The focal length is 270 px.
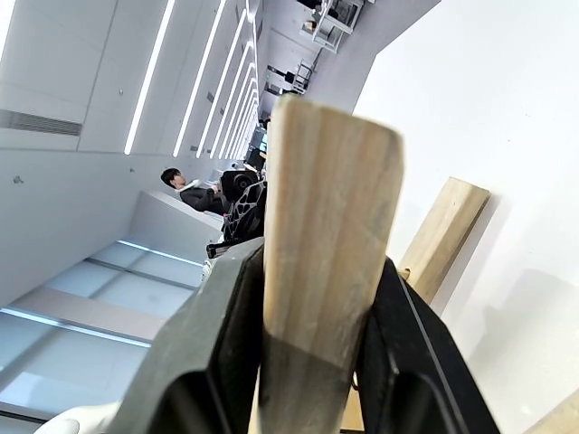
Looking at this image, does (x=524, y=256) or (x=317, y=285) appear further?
(x=524, y=256)

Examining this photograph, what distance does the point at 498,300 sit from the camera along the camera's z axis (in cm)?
19.0

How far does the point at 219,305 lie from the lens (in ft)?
0.195

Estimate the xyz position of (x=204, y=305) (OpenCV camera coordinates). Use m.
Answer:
(-0.021, 0.016, 0.060)

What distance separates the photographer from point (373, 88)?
57.8cm

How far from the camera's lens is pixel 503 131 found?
0.757 ft

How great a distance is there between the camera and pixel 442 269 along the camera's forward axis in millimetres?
242

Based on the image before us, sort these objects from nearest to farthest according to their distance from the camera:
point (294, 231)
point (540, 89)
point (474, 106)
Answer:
point (294, 231)
point (540, 89)
point (474, 106)

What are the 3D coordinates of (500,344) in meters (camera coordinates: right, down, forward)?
(0.132, 0.075, 0.180)

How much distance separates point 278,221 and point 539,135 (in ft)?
0.768

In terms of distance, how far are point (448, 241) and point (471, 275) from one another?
3.3 centimetres

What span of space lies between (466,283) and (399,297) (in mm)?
189

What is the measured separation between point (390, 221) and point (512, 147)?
22.2 centimetres

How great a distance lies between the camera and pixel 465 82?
0.986 feet

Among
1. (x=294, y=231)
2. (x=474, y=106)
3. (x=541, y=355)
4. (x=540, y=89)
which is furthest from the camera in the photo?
(x=474, y=106)

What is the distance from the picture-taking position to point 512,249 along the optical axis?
19.0 cm

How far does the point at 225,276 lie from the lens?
0.220 feet

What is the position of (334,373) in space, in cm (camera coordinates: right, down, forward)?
(0.9, 3.6, 6.9)

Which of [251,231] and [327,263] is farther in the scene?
[251,231]

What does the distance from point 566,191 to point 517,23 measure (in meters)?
0.196

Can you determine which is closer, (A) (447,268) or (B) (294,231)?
(B) (294,231)

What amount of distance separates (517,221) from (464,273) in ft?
0.180

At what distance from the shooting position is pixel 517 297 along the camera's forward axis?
0.178 meters
